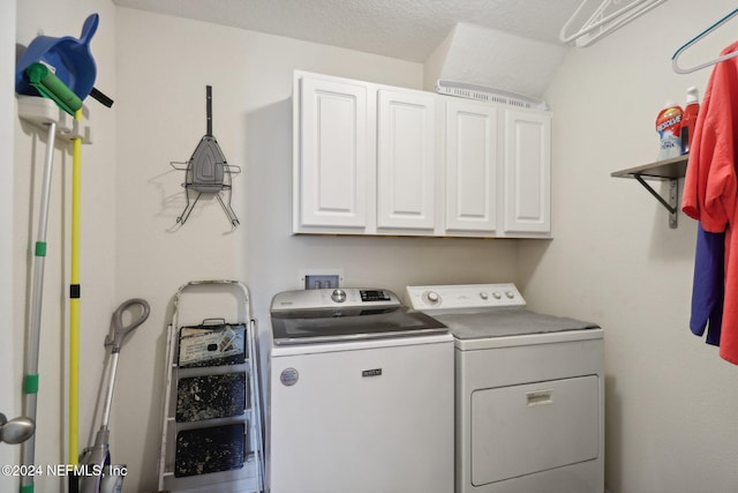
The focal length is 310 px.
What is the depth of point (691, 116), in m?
1.141
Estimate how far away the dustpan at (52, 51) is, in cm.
102.2
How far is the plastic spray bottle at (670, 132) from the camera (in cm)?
119.2
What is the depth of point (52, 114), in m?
0.936
